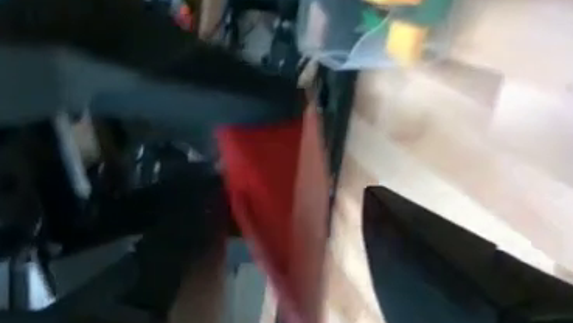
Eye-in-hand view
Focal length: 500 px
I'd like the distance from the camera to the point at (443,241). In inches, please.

3.2 inches

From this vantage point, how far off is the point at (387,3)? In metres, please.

0.390 metres

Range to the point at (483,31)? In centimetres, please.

35.1 centimetres

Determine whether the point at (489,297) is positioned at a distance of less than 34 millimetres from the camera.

no

